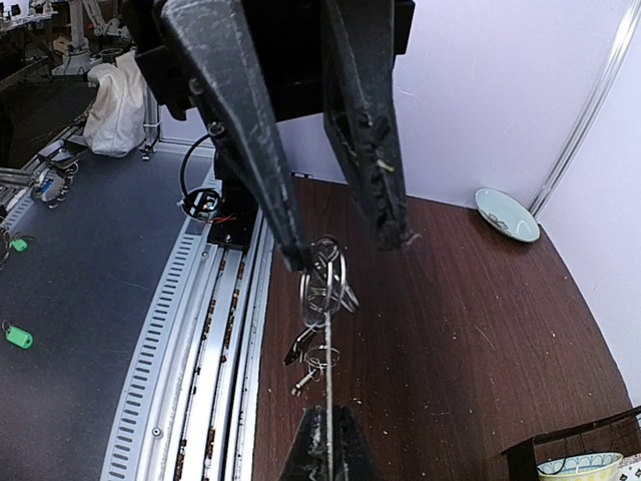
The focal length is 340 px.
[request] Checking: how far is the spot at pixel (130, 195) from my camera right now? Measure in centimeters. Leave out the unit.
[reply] 55.8
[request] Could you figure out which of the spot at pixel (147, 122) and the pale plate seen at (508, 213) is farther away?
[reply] pale plate seen at (508, 213)
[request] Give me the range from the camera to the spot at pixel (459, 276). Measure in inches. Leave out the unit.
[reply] 23.2
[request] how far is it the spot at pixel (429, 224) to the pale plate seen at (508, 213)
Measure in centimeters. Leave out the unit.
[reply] 27.5
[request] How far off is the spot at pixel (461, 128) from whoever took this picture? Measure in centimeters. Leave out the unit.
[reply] 71.6
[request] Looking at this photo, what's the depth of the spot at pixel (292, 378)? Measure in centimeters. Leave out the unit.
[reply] 39.1
